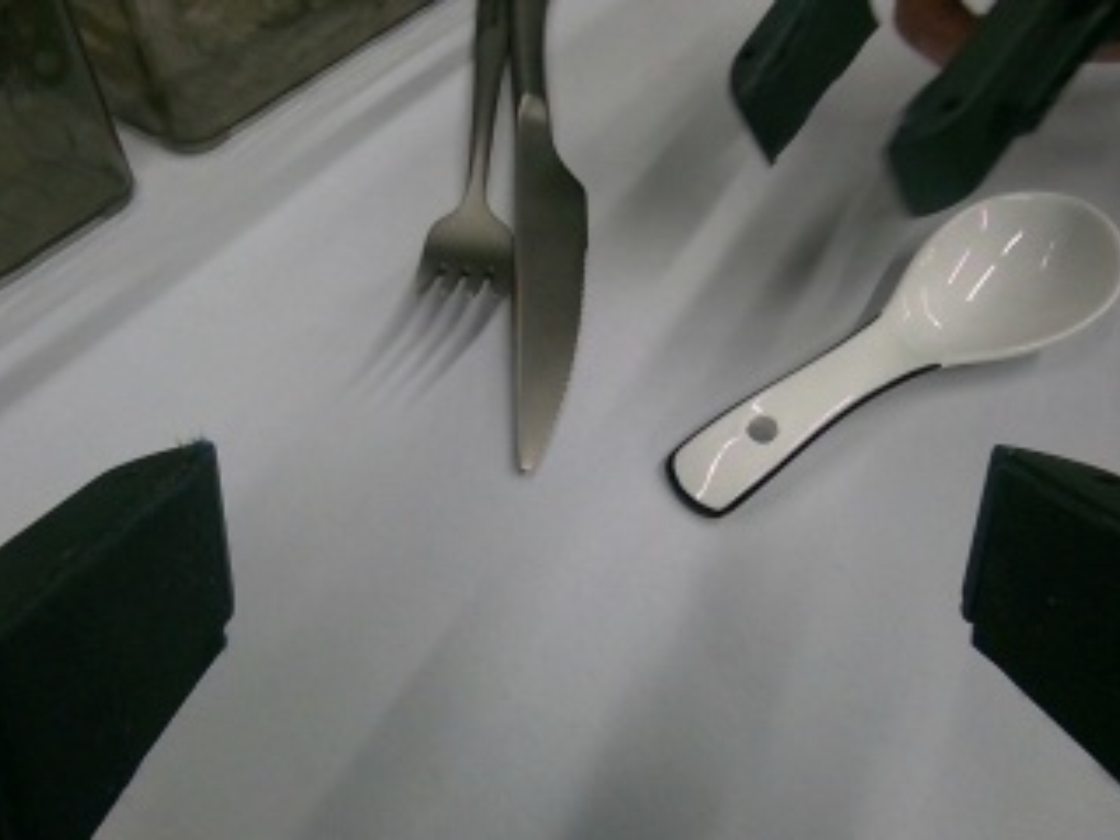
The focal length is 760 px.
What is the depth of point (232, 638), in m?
0.133
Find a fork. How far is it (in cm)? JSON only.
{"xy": [470, 239], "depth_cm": 19.5}
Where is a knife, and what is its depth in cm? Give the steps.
Pixel: (551, 218)
Edge pixels: (517, 236), (587, 235)
Size in the image = sqrt((587 - 517)^2 + (236 - 235)^2) = 70 px
Real size ≈ 1.9 cm
Distance from the camera = focal length * real size / size in the image = 760 * 1.9 / 70 = 20.6 cm
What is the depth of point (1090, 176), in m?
0.239
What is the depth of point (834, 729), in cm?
13.2
